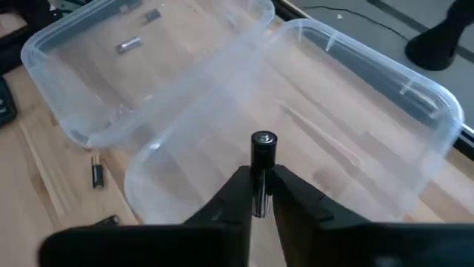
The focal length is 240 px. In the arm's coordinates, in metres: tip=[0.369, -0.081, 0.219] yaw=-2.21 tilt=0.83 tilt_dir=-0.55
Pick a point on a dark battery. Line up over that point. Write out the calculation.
Dark battery: at (264, 151)
Going straight down, the gripper lands at: (264, 175)
Offset right in the image ≈ 0.001 m
Offset up in the image ≈ 0.004 m
Image right, in the arm's axes = (cos(yaw), sin(yaw)) = (cos(-2.21), sin(-2.21)) = (-0.597, -0.803)
Image up, in the arm's axes = (-sin(yaw), cos(yaw)) = (0.803, -0.597)
Move = offset right · image right + offset up · image up = 0.001 · (-0.597, -0.803) + 0.004 · (0.803, -0.597) = (0.003, -0.003) m
Target = tip + move = (0.369, -0.081) + (0.003, -0.003) = (0.372, -0.084) m
Distance to move = √(0.003² + (-0.003)²) = 0.004 m
Lined up to begin with (within 0.02 m)? 0.004 < 0.02, so yes
